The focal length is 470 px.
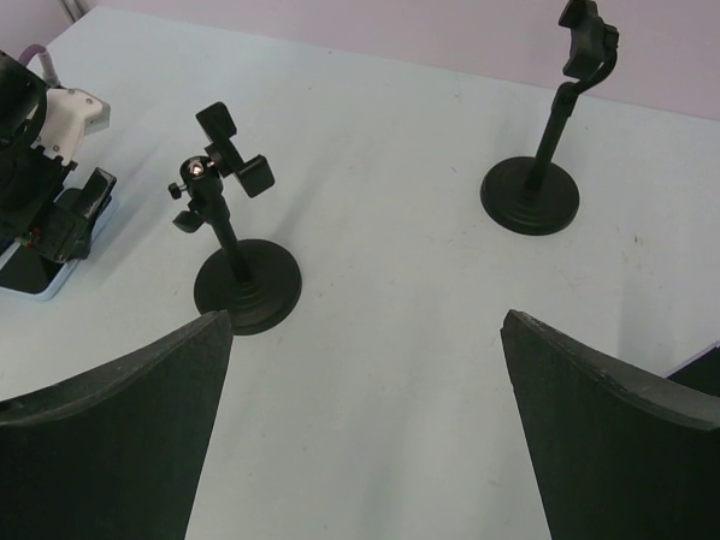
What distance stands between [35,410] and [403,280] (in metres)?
0.438

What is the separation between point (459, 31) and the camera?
0.641m

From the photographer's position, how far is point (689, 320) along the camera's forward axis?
0.462 meters

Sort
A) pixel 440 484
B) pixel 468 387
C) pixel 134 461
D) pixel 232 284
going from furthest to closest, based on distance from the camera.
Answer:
pixel 232 284, pixel 468 387, pixel 440 484, pixel 134 461

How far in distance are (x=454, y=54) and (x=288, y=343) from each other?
480mm

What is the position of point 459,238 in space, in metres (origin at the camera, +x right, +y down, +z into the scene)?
(0.111, -0.035, 0.526)

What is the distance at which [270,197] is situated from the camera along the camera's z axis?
22.45 inches

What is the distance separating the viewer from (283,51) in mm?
730

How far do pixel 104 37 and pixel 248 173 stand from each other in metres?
0.631

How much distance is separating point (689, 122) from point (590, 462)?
0.695 metres

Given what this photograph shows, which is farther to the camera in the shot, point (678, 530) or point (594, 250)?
point (594, 250)

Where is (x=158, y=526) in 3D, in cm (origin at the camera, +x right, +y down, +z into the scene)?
(-4.3, 5.5, 10.0)

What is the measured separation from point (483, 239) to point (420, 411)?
0.208 metres

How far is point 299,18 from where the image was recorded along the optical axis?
71.4 centimetres

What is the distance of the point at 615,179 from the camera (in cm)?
56.4

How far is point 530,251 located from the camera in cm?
51.3

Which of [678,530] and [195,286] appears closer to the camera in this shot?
[678,530]

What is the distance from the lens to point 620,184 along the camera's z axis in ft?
1.835

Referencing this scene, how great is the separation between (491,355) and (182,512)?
379 mm

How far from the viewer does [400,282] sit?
1.641 ft

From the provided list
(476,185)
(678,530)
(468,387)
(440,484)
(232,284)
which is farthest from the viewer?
(476,185)

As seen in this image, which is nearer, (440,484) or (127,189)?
(440,484)

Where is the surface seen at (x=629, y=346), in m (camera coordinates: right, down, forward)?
(0.262, 0.075, 0.450)
